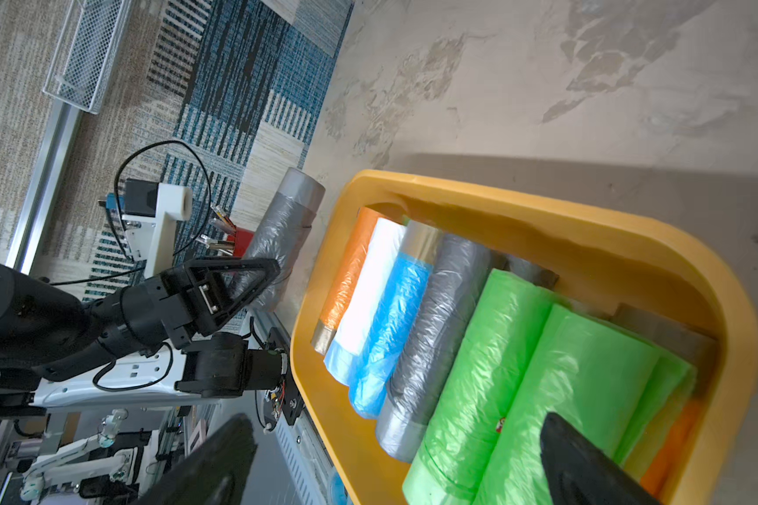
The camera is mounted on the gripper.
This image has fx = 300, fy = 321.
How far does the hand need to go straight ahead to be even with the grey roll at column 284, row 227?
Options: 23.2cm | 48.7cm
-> 23.2cm
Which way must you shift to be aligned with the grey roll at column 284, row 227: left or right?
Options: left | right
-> left
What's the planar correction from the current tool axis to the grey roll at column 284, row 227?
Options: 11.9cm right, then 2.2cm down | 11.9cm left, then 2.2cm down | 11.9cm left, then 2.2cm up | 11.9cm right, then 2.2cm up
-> 11.9cm left, then 2.2cm down
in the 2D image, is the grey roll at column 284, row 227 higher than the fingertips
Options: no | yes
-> yes
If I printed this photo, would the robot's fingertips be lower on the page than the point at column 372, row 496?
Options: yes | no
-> no
